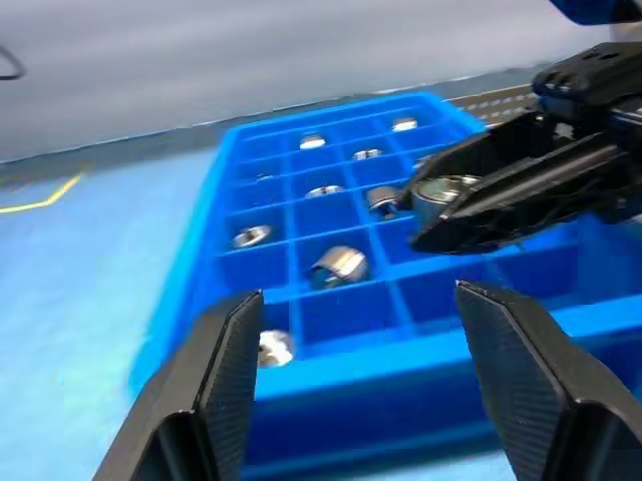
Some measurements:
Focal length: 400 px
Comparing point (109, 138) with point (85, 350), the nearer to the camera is point (85, 350).
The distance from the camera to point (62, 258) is 0.348 m.
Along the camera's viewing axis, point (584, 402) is 0.060 m out.
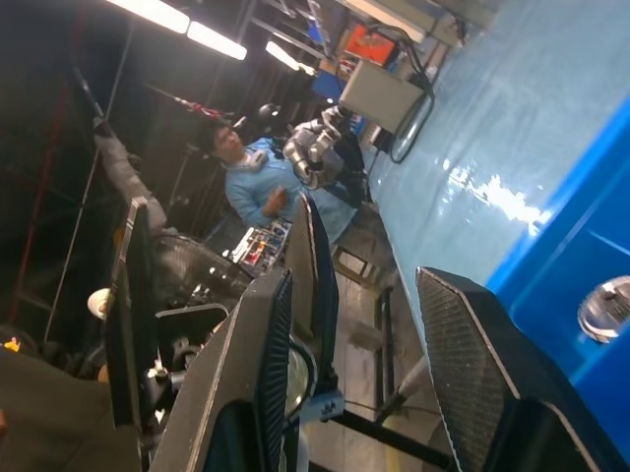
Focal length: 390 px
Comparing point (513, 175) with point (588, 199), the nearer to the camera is point (588, 199).
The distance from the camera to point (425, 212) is 0.523 m.
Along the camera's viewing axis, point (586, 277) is 0.172 m out.
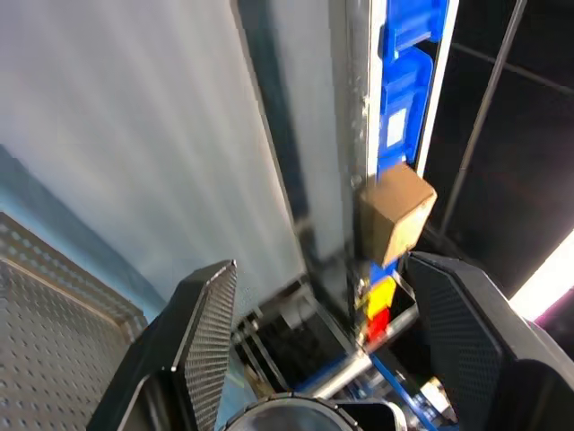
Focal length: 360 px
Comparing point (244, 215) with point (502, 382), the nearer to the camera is point (502, 382).
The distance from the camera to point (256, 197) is 0.885 m.
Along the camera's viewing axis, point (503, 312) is 0.070 m out.
